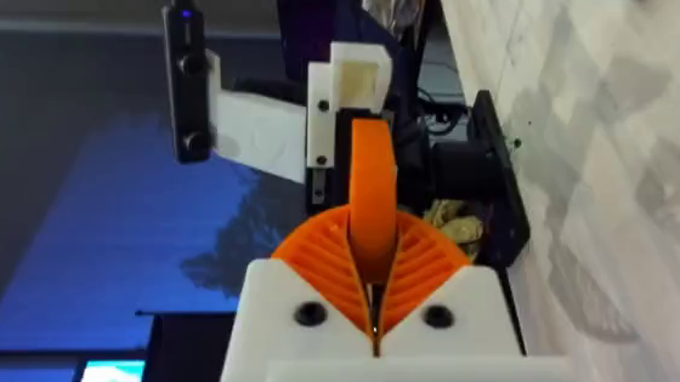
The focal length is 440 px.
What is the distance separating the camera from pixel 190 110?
367 mm

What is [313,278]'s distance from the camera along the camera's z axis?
160mm

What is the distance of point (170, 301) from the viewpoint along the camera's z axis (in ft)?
6.444

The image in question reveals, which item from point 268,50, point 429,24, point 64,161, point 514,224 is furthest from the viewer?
point 268,50

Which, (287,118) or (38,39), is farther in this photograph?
(38,39)

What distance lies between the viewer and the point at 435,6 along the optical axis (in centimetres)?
132.0

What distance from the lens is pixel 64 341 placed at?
1873 mm

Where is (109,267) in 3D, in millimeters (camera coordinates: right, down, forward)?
(-1015, 339, 2019)

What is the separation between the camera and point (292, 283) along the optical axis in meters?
0.151

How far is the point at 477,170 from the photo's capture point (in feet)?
1.457

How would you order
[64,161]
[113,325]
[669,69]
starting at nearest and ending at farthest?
[669,69], [113,325], [64,161]

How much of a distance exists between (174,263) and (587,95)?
201.2 cm

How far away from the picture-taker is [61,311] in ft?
6.322

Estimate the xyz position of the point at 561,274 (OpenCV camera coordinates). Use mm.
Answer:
(171, 65, 334)

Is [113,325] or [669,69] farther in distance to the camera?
[113,325]

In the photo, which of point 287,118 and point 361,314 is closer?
point 361,314

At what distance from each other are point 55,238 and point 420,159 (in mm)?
2151

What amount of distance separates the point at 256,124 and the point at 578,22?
252mm

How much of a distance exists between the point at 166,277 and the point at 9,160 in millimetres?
1021

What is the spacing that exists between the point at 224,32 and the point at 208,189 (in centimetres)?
159.9

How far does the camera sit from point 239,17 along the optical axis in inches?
127.91

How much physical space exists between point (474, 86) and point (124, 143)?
219.5 centimetres

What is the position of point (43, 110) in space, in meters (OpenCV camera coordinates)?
(-1.554, -0.421, 2.416)
